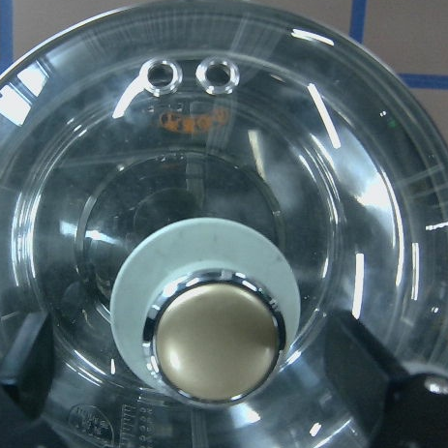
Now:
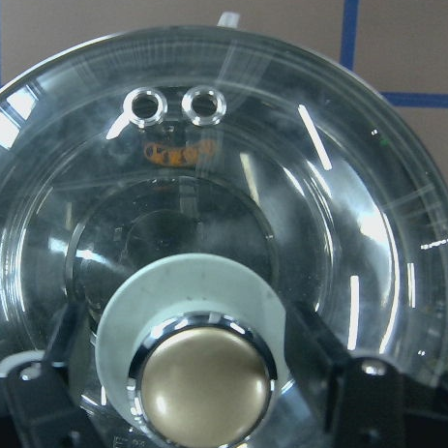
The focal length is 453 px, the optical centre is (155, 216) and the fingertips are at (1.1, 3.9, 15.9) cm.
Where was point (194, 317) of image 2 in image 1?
[206, 275]
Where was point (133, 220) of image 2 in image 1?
[140, 198]
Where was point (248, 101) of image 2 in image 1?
[258, 74]
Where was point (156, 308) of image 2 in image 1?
[169, 268]
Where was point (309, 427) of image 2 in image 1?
[315, 394]
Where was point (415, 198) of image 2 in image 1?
[424, 178]
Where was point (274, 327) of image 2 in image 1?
[283, 290]
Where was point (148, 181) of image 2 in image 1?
[156, 159]
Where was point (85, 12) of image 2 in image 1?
out of view
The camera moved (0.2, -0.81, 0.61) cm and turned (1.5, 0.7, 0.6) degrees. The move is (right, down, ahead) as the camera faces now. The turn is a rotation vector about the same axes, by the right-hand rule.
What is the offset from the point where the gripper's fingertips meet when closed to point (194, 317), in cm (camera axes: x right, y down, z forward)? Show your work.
Same point in image 1: (206, 275)
Lens distortion: small
Corrected for the turn = (206, 275) rotated by (-1.5, -0.7, -0.6) degrees = (201, 287)
Disparity in y = 287 - 317 = -30 px
Pixels from centre = 287 - 216 = 71 px
Depth = (focal length * move down - pixels from centre * move ahead) / disparity = (453 * (-0.81) - 71 * 0.61) / (-30) = (-366.93 - 43.31) / (-30) = -410.24 / (-30) = 13.7 cm
Right of the camera = (x - centre x) * depth / focal length = (194 - 155) * 13.7 / 453 = 1.2 cm
Down from the camera = (y - centre y) * depth / focal length = (317 - 216) * 13.7 / 453 = 3.1 cm
Offset = (right, down, depth) - fingertips = (1.2, 3.1, 13.7) - (1.1, 3.9, 15.9) = (0.1, -0.8, -2.2) cm
Would closing now pinch that exact spot? maybe
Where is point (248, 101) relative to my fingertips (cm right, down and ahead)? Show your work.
Same point in image 1: (258, 74)
Lens distortion: small
Corrected for the turn = (258, 74) rotated by (-1.5, -0.7, -0.6) degrees = (250, 86)
Disparity in y = 86 - 101 = -15 px
Pixels from centre = 86 - 216 = -130 px
Depth = (focal length * move down - pixels from centre * move ahead) / disparity = (453 * (-0.81) - (-130) * 0.61) / (-15) = (-366.93 - (-79.3)) / (-15) = -287.63 / (-15) = 19.2 cm
Right of the camera = (x - centre x) * depth / focal length = (248 - 155) * 19.2 / 453 = 3.9 cm
Down from the camera = (y - centre y) * depth / focal length = (101 - 216) * 19.2 / 453 = -4.9 cm
Offset = (right, down, depth) - fingertips = (3.9, -4.9, 19.2) - (1.1, 3.9, 15.9) = (2.8, -8.8, 3.3) cm
Would closing now pinch that exact spot? no
